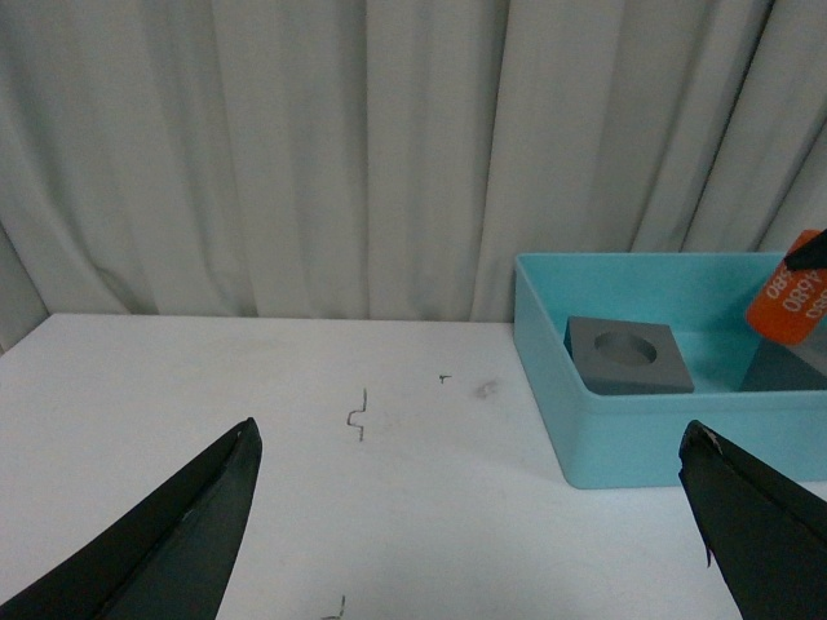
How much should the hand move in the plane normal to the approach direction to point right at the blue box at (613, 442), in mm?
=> The alignment correction needed for the blue box at (613, 442) in the tool frame is 138 mm to the right and 198 mm down.
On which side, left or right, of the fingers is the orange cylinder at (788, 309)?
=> Easy: right.
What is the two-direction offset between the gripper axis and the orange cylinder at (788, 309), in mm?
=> Go 271 mm to the right and 115 mm down.
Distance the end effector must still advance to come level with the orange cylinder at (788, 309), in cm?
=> Something like 25.4 cm.
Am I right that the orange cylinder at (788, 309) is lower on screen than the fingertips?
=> No.
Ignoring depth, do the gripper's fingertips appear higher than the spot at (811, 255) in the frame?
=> No.
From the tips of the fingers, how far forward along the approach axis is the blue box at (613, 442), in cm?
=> Roughly 20.3 cm ahead of the tips.
